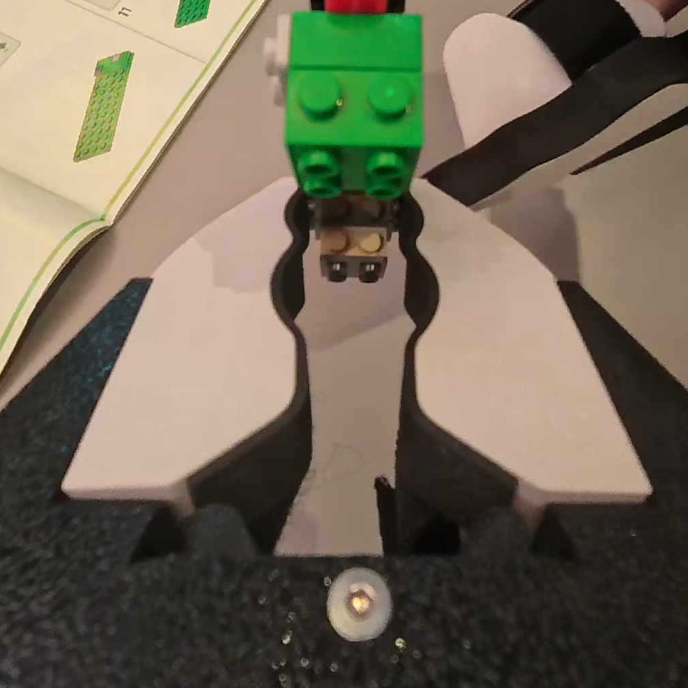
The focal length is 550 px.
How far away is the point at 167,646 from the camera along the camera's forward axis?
0.054 meters

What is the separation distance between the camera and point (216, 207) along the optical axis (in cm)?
26.8

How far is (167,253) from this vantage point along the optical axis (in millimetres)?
265

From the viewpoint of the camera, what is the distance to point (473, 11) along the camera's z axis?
284 mm

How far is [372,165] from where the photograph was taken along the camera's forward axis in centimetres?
6.1

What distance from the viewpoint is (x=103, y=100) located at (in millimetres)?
270

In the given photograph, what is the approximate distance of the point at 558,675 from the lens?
0.172 feet

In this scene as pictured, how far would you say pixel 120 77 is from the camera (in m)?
0.272

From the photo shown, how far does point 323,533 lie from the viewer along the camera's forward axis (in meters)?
0.253
